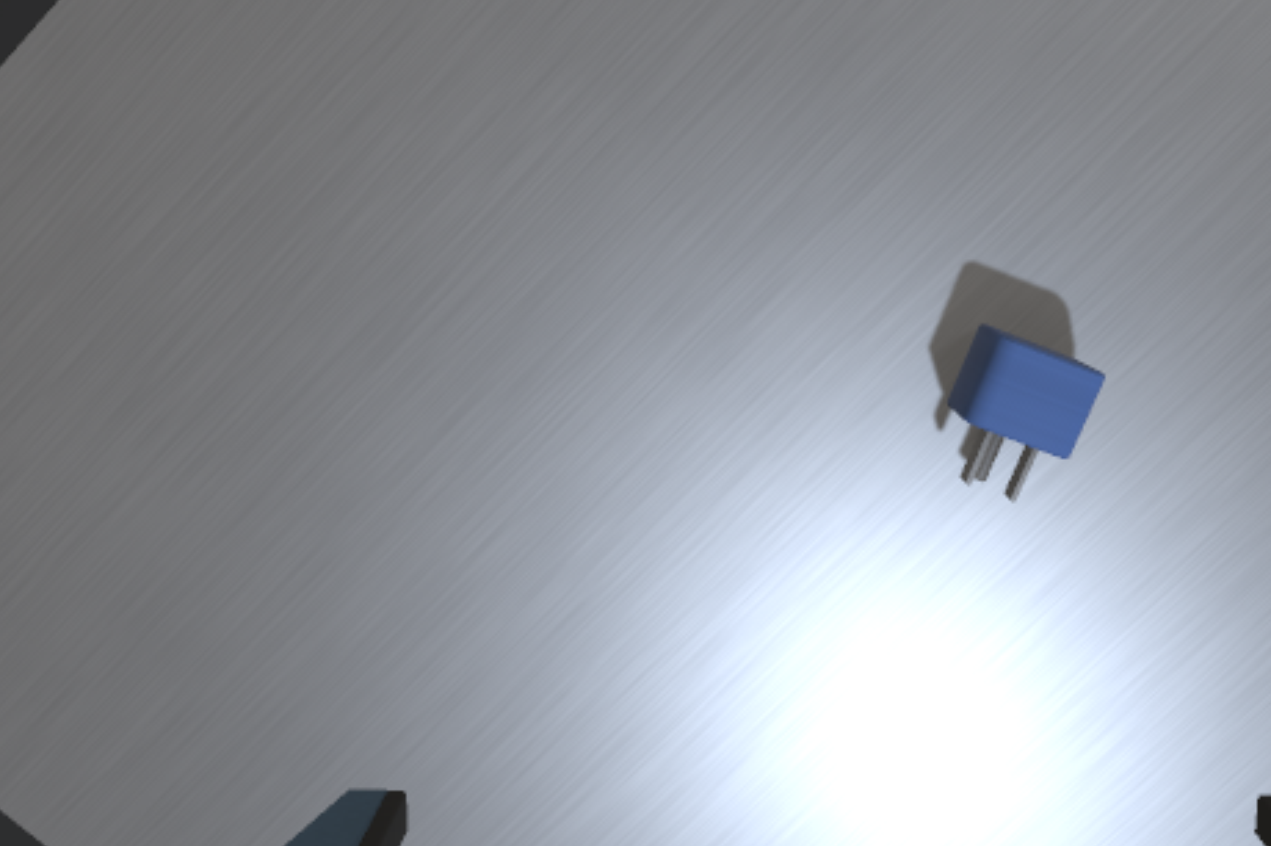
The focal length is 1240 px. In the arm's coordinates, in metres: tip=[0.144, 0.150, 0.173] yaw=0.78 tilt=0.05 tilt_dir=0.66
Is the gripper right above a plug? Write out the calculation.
Plug: pixel (1020, 402)
Where the gripper would land: (726, 391)
Error right in the image: about 0.072 m
Error up in the image: about 0.002 m
Image right, in the arm's axes = (cos(yaw), sin(yaw)) = (cos(0.78), sin(0.78)) = (0.711, 0.703)
Image up, in the arm's axes = (-sin(yaw), cos(yaw)) = (-0.703, 0.711)
Move = error right * image right + error up * image up = 0.072 * (0.711, 0.703) + 0.002 * (-0.703, 0.711) = (0.050, 0.052) m
New position = tip + move = (0.144, 0.150) + (0.050, 0.052) = (0.194, 0.202) m
Length of the move = sqrt(0.050^2 + 0.052^2) = 0.072 m
Lined up (within 0.02 m)? 0.072 >= 0.02, so no
